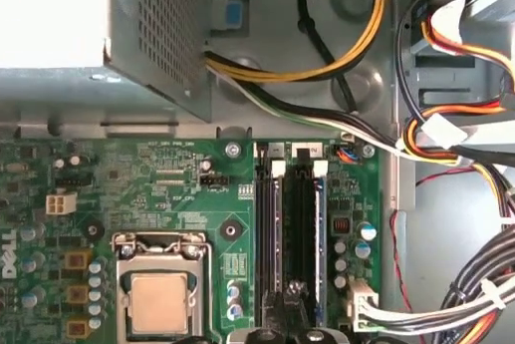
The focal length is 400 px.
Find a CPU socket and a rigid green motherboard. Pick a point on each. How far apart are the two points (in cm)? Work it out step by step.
CPU socket: pixel (161, 265), depth ≈ 20.7 cm
Rigid green motherboard: pixel (97, 252), depth ≈ 21.1 cm
Gap in the image plane ≈ 3.6 cm
Depth gap = 21.1 - 20.7 = 0.4 cm
Distance = sqrt(gap in the image plane^2 + depth gap^2) = sqrt(3.6^2 + 0.4^2) = 3.6 cm
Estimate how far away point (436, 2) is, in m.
0.158
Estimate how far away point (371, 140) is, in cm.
20.4
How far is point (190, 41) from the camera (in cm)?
16.1
